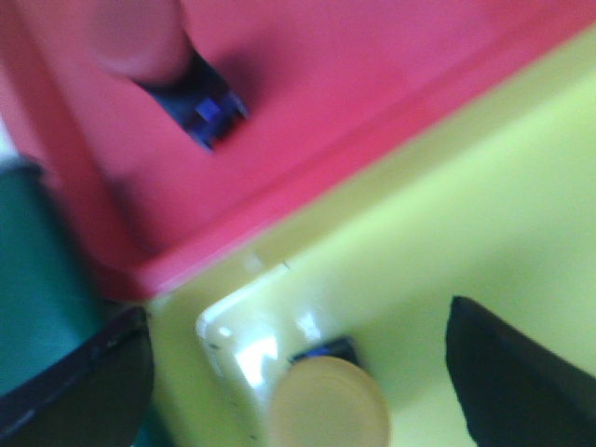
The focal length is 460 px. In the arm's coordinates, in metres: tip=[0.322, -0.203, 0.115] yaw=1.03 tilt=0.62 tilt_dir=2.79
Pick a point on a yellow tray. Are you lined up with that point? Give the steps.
Yellow tray: at (480, 211)
Going straight down, the gripper lands at: (335, 333)
Offset right in the picture ≈ 0.070 m
Offset up in the picture ≈ 0.054 m
Picture right, in the arm's axes = (cos(yaw), sin(yaw)) = (cos(1.03), sin(1.03)) = (0.515, 0.857)
Picture up, in the arm's axes = (-sin(yaw), cos(yaw)) = (-0.857, 0.515)
Move = offset right · picture right + offset up · picture up = 0.070 · (0.515, 0.857) + 0.054 · (-0.857, 0.515) = (-0.010, 0.088) m
New position = tip + move = (0.322, -0.203) + (-0.010, 0.088) = (0.312, -0.115) m
Length of the move = √((-0.010)² + 0.088²) = 0.089 m
Lined up (within 0.02 m)? 0.089 ≥ 0.02, so no
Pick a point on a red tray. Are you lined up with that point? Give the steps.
Red tray: at (340, 81)
Going straight down, the gripper lands at: (335, 333)
Offset right in the picture ≈ 0.008 m
Offset up in the picture ≈ 0.127 m
Picture right, in the arm's axes = (cos(yaw), sin(yaw)) = (cos(1.03), sin(1.03)) = (0.515, 0.857)
Picture up, in the arm's axes = (-sin(yaw), cos(yaw)) = (-0.857, 0.515)
Move = offset right · picture right + offset up · picture up = 0.008 · (0.515, 0.857) + 0.127 · (-0.857, 0.515) = (-0.105, 0.072) m
New position = tip + move = (0.322, -0.203) + (-0.105, 0.072) = (0.217, -0.131) m
Length of the move = √((-0.105)² + 0.072²) = 0.127 m
Lined up (within 0.02 m)? 0.127 ≥ 0.02, so no
